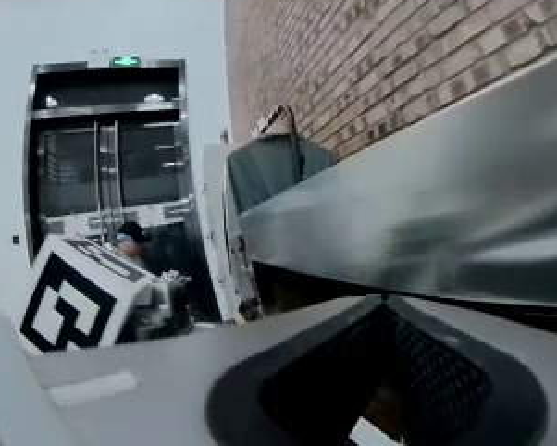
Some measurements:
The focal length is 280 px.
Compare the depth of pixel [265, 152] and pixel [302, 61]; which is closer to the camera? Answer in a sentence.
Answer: In this photo, of pixel [265, 152] and pixel [302, 61], the one closer to the camera is pixel [265, 152].
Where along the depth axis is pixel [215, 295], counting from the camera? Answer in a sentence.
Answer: Pixel [215, 295] sits 11.7 feet from the camera.
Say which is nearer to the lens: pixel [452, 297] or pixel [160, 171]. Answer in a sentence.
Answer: In the comparison between pixel [452, 297] and pixel [160, 171], the closer to the camera is pixel [452, 297].
